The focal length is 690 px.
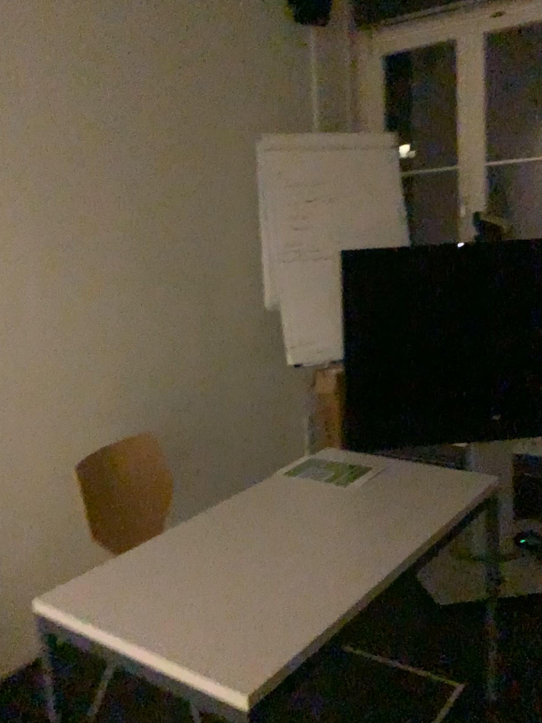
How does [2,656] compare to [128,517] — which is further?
[2,656]

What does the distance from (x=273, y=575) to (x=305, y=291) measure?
180cm

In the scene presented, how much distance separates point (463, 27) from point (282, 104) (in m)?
1.18

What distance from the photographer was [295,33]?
12.1ft

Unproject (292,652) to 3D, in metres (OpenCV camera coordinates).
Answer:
(0.04, 0.52, 1.26)

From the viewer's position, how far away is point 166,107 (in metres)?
2.91

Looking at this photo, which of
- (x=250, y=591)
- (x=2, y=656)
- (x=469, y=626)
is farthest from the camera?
(x=469, y=626)

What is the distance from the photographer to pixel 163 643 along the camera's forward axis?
130 cm

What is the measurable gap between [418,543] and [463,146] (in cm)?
300

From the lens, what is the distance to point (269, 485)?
83.4 inches

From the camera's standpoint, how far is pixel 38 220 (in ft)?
7.90

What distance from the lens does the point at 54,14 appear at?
2401mm

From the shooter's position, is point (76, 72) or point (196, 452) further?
point (196, 452)

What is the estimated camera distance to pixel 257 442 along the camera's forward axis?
3621 millimetres

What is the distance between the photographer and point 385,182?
132 inches

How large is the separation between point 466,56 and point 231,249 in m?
1.87

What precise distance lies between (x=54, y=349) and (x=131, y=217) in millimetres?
649

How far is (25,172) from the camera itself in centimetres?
235

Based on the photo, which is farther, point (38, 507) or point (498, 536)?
point (498, 536)

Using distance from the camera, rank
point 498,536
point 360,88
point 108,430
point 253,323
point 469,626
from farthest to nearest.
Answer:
point 360,88, point 253,323, point 498,536, point 108,430, point 469,626

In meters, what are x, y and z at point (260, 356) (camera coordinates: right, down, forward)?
(-0.06, -0.03, 3.61)

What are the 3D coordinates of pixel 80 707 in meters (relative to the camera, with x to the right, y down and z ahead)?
(-0.61, 1.11, 2.24)

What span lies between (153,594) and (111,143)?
6.03 ft
